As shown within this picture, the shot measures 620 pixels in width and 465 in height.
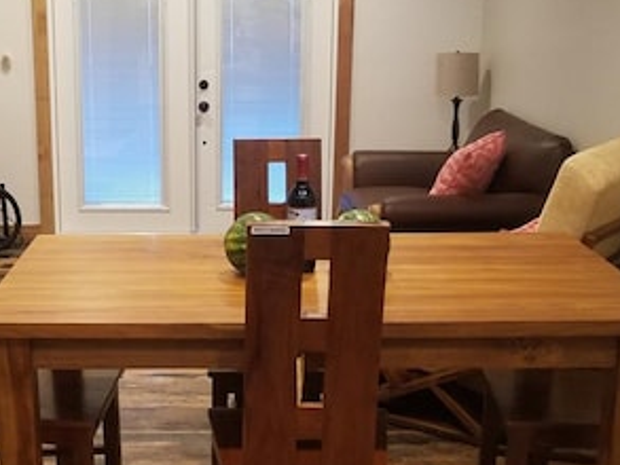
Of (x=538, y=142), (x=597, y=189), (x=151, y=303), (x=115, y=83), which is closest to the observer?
(x=151, y=303)

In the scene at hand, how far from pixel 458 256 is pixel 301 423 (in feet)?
2.31

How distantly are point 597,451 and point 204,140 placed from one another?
3.91 m

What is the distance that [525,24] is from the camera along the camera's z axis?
4.99 metres

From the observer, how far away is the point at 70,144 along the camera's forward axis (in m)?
5.77

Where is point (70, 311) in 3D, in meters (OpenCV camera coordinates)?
(-0.52, 0.17, 2.03)

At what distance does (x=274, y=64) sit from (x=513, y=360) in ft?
13.0

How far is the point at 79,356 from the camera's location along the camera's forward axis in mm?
2016

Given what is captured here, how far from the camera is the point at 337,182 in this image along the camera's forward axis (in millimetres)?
5804

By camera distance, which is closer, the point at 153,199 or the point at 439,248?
the point at 439,248

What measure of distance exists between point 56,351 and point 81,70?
397 cm

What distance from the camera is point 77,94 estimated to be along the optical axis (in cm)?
571

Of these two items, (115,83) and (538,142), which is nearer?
(538,142)

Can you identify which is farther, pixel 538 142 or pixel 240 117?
pixel 240 117

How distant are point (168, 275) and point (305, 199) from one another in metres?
0.58

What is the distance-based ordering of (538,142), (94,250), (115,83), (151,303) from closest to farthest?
(151,303), (94,250), (538,142), (115,83)

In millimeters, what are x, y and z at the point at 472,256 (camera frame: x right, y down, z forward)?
(423, 62, 2540)

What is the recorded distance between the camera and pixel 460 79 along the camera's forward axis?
18.0 ft

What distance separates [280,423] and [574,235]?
1.63 meters

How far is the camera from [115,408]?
2.71 metres

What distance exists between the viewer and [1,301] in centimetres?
209

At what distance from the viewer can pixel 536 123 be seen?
485 cm

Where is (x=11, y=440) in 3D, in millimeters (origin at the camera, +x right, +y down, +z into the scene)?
(-669, 468, 2094)
